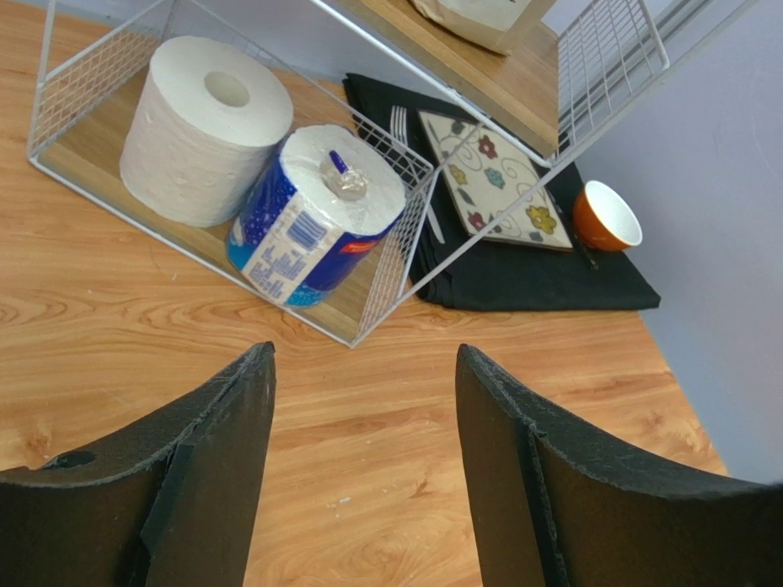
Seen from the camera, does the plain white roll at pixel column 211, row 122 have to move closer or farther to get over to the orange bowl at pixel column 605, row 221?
farther
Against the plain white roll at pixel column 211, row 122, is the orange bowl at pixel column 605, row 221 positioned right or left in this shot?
right
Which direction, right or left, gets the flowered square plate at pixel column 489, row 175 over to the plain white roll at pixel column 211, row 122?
left
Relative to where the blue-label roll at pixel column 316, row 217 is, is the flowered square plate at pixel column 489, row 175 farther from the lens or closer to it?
farther
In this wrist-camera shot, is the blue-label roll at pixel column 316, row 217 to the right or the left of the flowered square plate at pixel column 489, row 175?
left
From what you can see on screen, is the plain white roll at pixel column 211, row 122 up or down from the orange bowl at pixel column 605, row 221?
up
